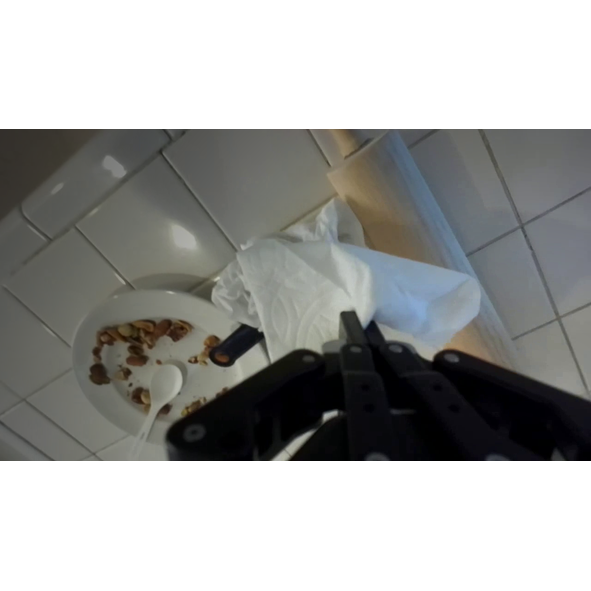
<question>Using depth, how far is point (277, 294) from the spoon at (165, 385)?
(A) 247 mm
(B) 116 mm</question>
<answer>(A)</answer>
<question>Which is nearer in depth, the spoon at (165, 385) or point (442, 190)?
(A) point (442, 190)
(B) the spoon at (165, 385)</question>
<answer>(A)</answer>
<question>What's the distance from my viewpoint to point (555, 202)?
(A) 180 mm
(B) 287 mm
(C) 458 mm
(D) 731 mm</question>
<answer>(B)</answer>
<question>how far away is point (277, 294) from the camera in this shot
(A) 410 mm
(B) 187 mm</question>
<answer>(B)</answer>
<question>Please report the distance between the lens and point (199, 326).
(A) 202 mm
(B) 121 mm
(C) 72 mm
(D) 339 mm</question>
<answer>(D)</answer>
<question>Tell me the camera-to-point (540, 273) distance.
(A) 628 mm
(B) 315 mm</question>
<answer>(B)</answer>
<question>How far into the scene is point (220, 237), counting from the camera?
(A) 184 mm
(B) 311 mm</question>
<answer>(B)</answer>
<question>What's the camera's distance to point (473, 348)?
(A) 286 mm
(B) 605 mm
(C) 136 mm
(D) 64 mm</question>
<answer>(A)</answer>
